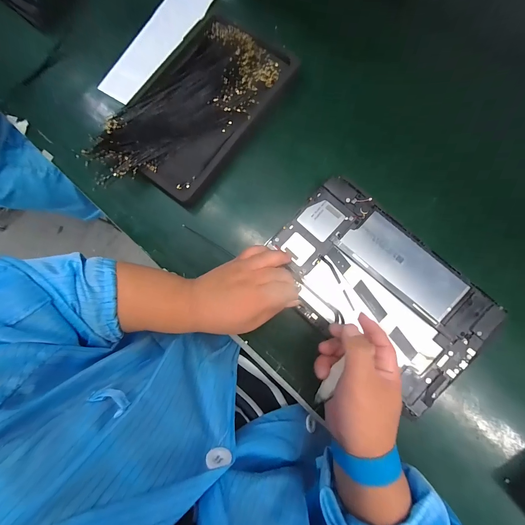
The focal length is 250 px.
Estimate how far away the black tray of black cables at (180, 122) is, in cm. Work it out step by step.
Edges: (233, 23), (114, 177)
Actual size ≈ 26.2 cm
Size in the image = sqrt((233 - 114)^2 + (177 - 23)^2) = 195 px
Distance from the camera = focal length * actual size / size in the image = 250 * 26.2 / 195 = 33.6 cm
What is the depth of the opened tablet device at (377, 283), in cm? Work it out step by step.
Edges: (296, 216), (466, 368)
Actual size ≈ 25.7 cm
Size in the image = sqrt((466 - 296)^2 + (368 - 216)^2) = 228 px
Distance from the camera = focal length * actual size / size in the image = 250 * 25.7 / 228 = 28.2 cm
